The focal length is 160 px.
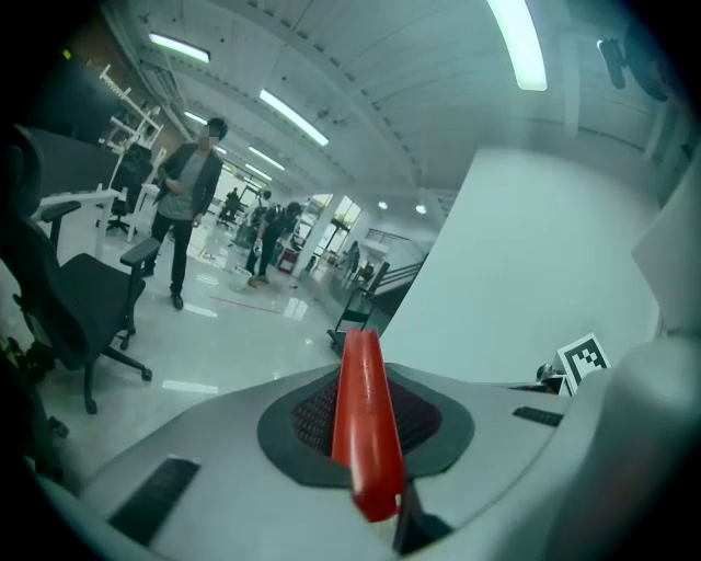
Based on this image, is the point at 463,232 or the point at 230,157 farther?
the point at 230,157

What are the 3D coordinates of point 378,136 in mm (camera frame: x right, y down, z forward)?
(313, -1928, 1728)

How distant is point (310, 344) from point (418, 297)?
145.1 cm

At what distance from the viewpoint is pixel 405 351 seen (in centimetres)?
93.9

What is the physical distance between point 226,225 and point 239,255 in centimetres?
185.5

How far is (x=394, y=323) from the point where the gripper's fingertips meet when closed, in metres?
0.996

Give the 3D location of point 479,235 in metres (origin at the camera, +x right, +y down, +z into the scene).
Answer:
(0.745, -0.295, 0.835)

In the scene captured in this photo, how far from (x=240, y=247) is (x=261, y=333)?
3099 millimetres

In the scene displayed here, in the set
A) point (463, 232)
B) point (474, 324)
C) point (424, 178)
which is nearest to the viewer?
point (474, 324)

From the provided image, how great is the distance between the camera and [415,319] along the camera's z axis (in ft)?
3.165

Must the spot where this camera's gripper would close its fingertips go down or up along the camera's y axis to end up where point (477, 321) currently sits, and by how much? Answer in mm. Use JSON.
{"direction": "down", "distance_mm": 138}

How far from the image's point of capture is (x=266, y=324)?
1.768 m

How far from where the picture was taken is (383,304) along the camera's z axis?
14.194 feet

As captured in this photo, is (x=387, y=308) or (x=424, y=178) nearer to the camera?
(x=424, y=178)

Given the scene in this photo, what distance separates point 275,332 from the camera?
173.7cm

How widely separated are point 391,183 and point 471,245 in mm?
2634

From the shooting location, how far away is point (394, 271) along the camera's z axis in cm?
482.9

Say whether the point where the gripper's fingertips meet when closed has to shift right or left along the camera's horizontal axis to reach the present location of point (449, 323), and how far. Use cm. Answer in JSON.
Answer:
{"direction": "right", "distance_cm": 51.2}

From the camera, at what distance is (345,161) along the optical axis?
3.064 metres

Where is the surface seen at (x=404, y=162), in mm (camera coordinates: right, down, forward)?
(749, -1812, 2091)

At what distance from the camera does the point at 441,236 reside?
100.9 cm

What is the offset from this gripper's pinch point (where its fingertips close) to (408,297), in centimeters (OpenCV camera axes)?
(34.0, 3.2, 93.7)

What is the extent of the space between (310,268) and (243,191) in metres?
3.256

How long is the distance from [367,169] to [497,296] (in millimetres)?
3367

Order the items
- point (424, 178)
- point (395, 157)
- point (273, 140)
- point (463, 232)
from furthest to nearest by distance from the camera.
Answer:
point (273, 140)
point (424, 178)
point (395, 157)
point (463, 232)

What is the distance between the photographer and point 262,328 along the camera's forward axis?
1.660 m

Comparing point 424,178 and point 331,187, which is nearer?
point 424,178
